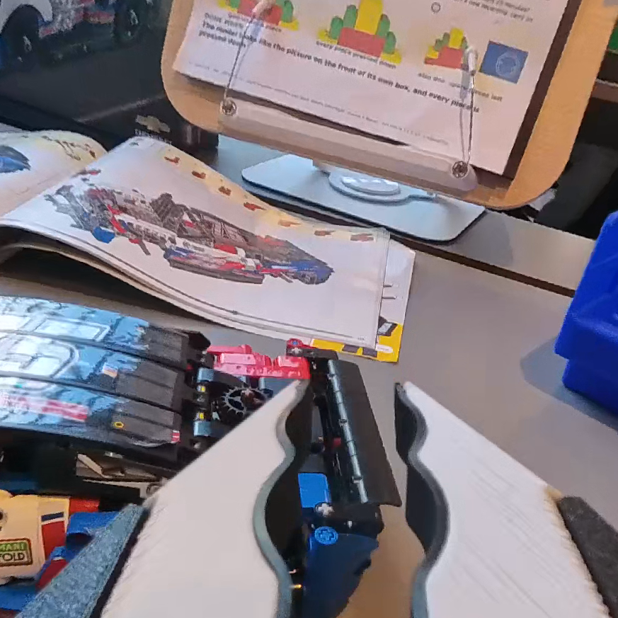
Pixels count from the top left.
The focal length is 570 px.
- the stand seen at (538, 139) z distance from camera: 0.471 m.
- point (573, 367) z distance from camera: 0.337 m.
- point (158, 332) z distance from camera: 0.228 m.
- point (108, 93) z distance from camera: 0.670 m.
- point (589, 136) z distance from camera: 1.741 m.
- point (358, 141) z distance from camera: 0.485 m.
